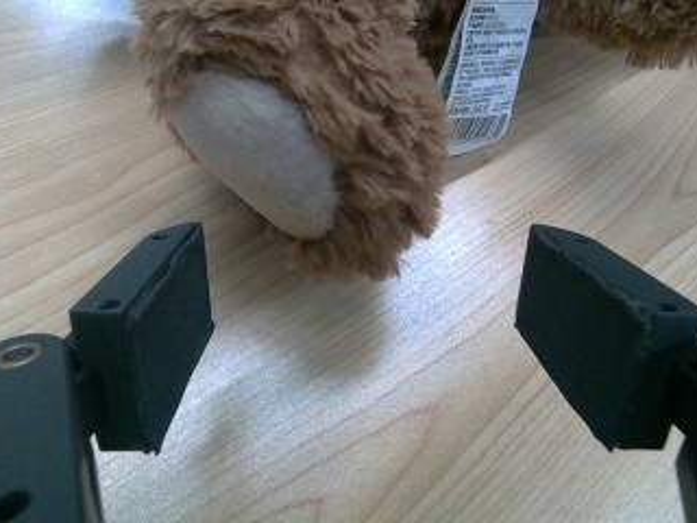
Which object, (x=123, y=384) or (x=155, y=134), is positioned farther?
(x=155, y=134)

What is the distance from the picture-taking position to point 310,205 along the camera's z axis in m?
0.11

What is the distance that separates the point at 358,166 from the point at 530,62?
0.17 m

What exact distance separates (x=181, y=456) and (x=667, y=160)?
21.8 centimetres

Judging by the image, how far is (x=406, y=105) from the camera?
99 millimetres

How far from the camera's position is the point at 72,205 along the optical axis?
0.16 meters

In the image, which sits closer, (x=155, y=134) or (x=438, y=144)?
(x=438, y=144)

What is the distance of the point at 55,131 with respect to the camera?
173 mm

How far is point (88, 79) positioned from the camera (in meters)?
0.19

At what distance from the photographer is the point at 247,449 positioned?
0.12m

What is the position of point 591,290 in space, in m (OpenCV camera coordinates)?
(0.041, 0.005, 0.081)

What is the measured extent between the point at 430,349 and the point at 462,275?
3.0cm

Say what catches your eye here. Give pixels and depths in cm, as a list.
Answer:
- label (491, 66): 15.9 cm

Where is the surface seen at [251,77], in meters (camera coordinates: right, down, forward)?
(-0.020, -0.038, 0.096)

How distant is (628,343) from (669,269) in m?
0.12

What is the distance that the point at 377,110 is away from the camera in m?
0.10

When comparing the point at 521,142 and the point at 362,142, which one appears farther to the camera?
the point at 521,142

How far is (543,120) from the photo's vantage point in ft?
0.68
